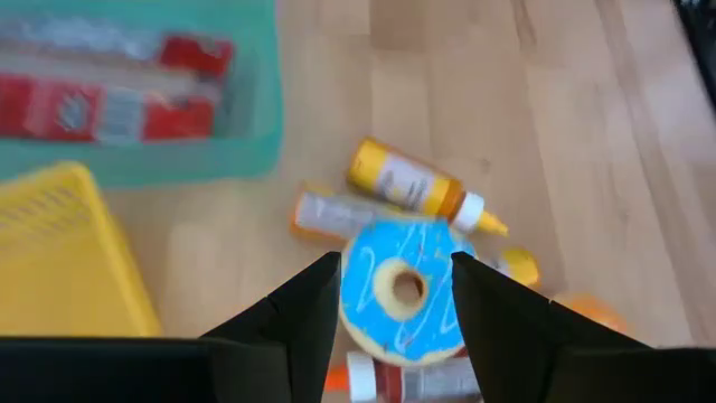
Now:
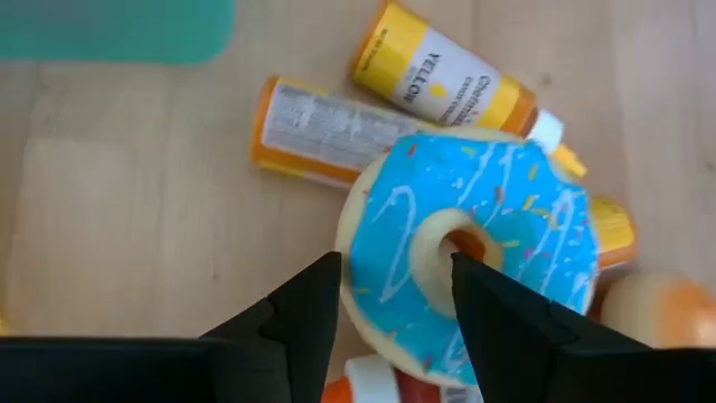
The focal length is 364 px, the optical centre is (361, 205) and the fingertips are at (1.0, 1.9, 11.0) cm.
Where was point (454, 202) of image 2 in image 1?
[396, 254]
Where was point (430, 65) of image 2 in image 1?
[389, 176]
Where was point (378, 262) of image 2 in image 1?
[355, 289]
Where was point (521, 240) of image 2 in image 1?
[434, 274]
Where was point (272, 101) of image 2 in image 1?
[301, 201]
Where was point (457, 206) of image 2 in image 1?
[397, 257]
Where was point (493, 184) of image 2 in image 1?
[417, 243]
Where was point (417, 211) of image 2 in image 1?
[376, 261]
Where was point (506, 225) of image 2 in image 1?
[426, 266]
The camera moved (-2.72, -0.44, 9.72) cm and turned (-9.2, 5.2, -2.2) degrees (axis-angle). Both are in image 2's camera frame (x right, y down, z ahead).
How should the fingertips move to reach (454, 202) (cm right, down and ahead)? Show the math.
Match in image 1: (396, 254)
Lens distortion: small
With the camera's turn undone = (396, 254) rotated by (9.2, -5.2, 2.2) degrees = (362, 196)
Parallax in x = 362 − 454 = -92 px
Pixels from centre = 362 − 361 = 1 px
Depth = (focal length × move right − pixels from centre × move ahead) / parallax = (364 × (-2.72) − 1 × 9.72) / (-92) = (-990.08 − 9.72) / (-92) = -999.8 / (-92) = 10.9 cm
Right of the camera = (x − centre x) × depth / focal length = (454 − 361) × 10.9 / 364 = 2.8 cm
Down from the camera = (y − centre y) × depth / focal length = (202 − 205) × 10.9 / 364 = -0.1 cm
From the fingertips = (right, down, depth) − fingertips = (2.8, -0.1, 10.9) − (1.0, 1.9, 11.0) = (1.8, -2.0, -0.1) cm
Would closing now pinch that exact spot? no
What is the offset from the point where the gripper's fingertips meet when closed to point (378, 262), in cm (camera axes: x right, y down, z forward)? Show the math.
Match in image 1: (355, 289)
Lens distortion: small
With the camera's turn undone = (355, 289) rotated by (9.2, -5.2, 2.2) degrees = (320, 229)
Parallax in x = 320 − 378 = -58 px
Pixels from centre = 320 − 361 = -41 px
Depth = (focal length × move right − pixels from centre × move ahead) / parallax = (364 × (-2.72) − (-41) × 9.72) / (-58) = (-990.08 − (-398.52)) / (-58) = -591.56 / (-58) = 10.2 cm
Right of the camera = (x − centre x) × depth / focal length = (378 − 361) × 10.2 / 364 = 0.5 cm
Down from the camera = (y − centre y) × depth / focal length = (262 − 205) × 10.2 / 364 = 1.6 cm
From the fingertips = (right, down, depth) − fingertips = (0.5, 1.6, 10.2) − (1.0, 1.9, 11.0) = (-0.5, -0.3, -0.8) cm
Would closing now pinch that exact spot? yes
